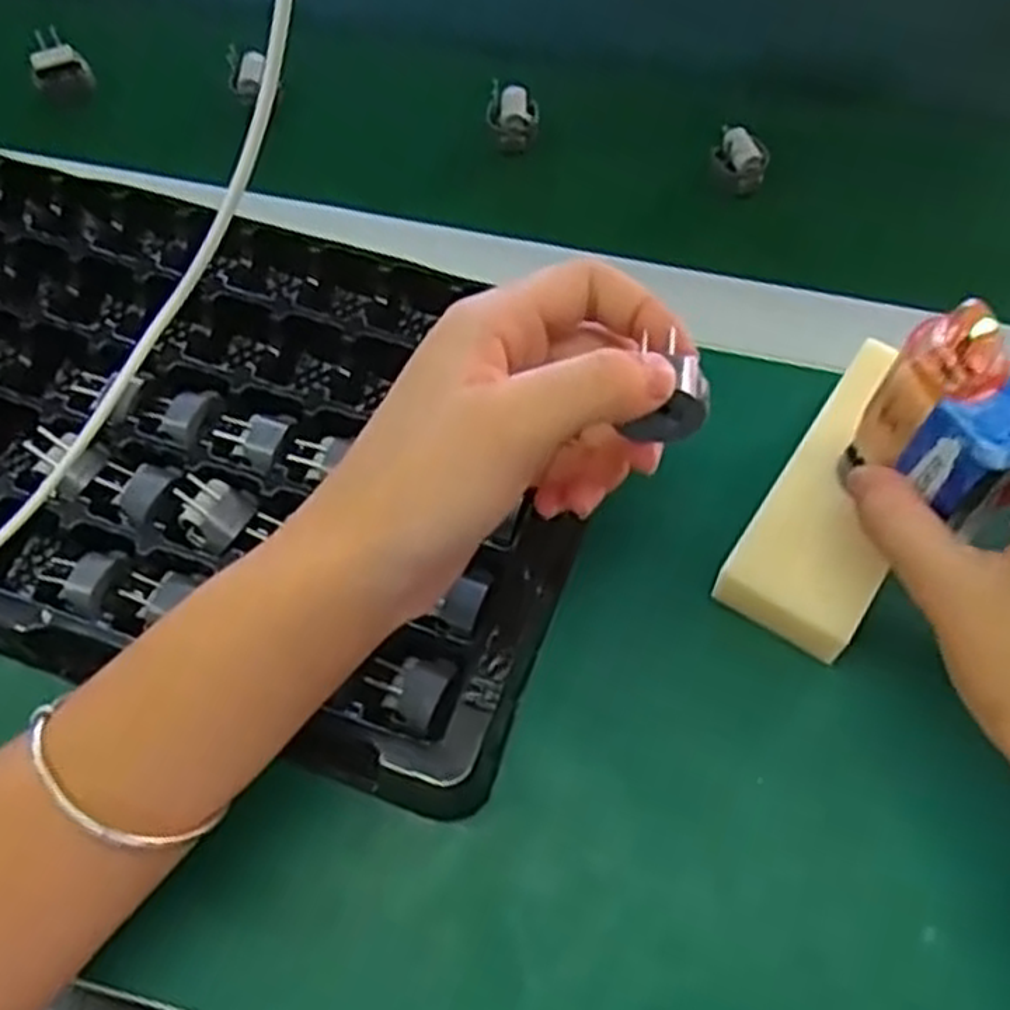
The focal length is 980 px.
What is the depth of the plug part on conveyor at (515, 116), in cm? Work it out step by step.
Endpoints: (512, 83), (512, 152)
Physical span ≈ 3.4 cm
Span in pixels = 152 - 83 = 69 px
Distance = focal length * physical span / span in pixels = 980 * 3.4 / 69 = 48.3 cm
